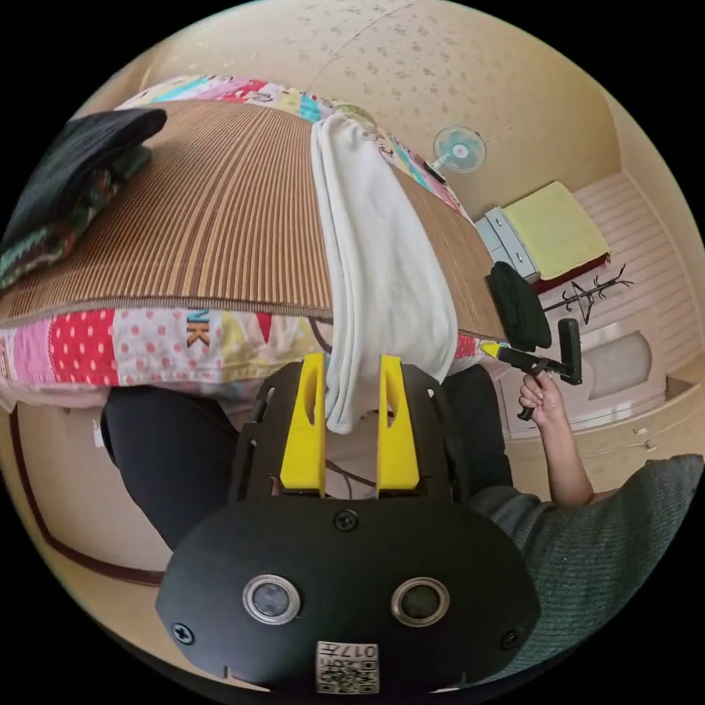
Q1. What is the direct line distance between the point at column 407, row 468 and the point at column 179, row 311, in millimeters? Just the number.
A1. 216

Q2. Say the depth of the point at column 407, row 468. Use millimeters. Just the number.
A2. 66

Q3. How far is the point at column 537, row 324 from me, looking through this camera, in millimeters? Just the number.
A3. 624

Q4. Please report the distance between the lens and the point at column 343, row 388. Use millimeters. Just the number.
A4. 258

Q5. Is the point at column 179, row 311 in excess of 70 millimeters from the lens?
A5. yes

